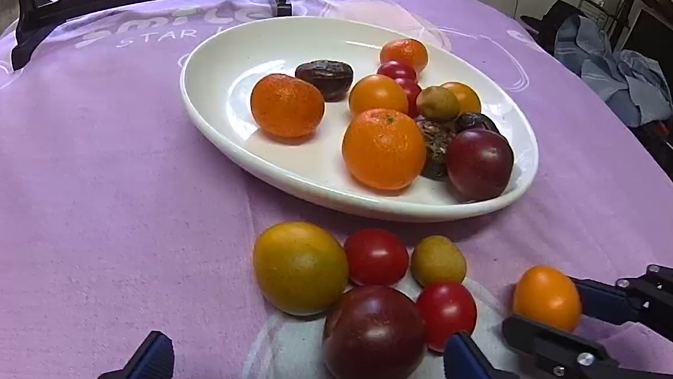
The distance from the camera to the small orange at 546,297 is 136 mm.
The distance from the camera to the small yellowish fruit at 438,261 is 154 mm.
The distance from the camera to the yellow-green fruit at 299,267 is 137 mm.
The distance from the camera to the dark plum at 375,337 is 119 mm.
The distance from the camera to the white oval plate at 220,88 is 235 mm.
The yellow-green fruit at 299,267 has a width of 38 mm.
